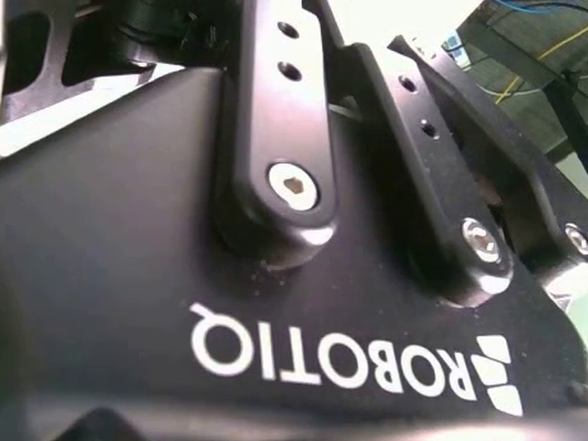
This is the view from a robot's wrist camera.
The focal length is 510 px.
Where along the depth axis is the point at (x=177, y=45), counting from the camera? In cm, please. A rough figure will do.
The estimated depth of the point at (x=177, y=45) from the camera is 13cm.
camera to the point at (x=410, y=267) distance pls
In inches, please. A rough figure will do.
The point at (x=410, y=267) lies at roughly 4in from the camera.
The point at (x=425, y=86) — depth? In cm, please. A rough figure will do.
Measured from the camera, the point at (x=425, y=86) is 12cm away.
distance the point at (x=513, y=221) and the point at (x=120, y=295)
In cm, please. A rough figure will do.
The estimated distance from the point at (x=120, y=295) to the point at (x=513, y=221) is 10cm.
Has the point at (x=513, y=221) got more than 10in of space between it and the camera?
No
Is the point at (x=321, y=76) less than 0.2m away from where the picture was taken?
Yes
